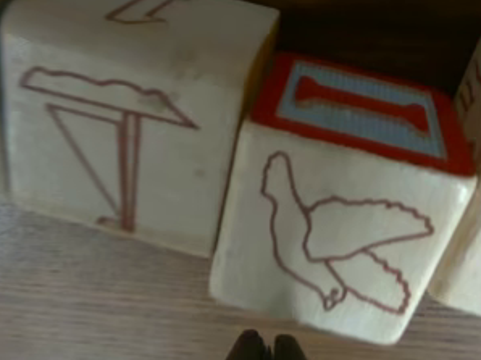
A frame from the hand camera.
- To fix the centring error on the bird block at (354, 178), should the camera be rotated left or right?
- Right
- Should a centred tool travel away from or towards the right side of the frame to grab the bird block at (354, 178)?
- Towards
